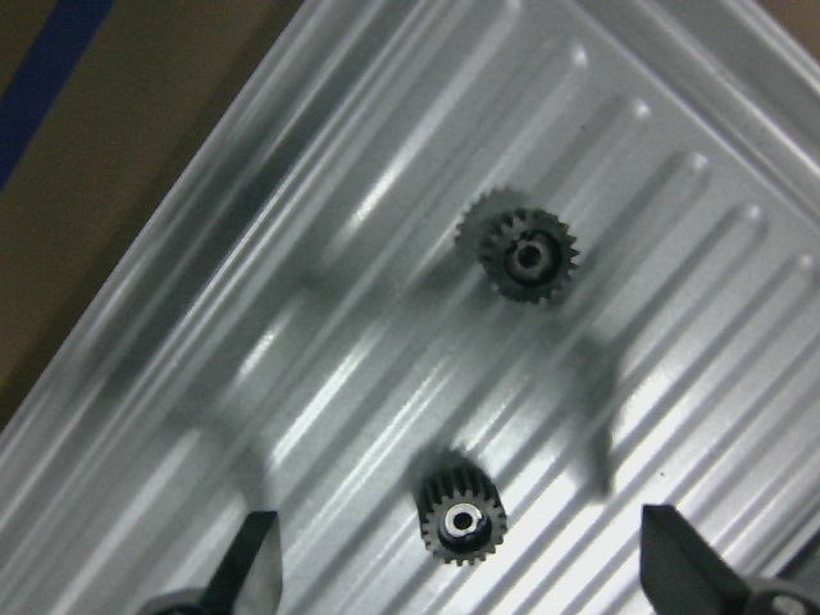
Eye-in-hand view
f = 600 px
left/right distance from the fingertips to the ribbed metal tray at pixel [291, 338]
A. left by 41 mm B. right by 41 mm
A.

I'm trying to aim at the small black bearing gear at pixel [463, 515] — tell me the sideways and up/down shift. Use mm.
right by 1 mm; up by 8 mm

